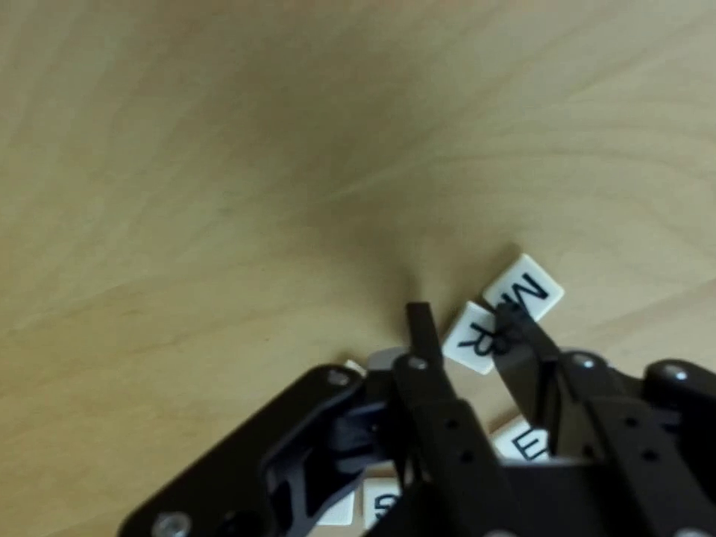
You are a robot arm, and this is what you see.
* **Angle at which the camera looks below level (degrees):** 74 degrees
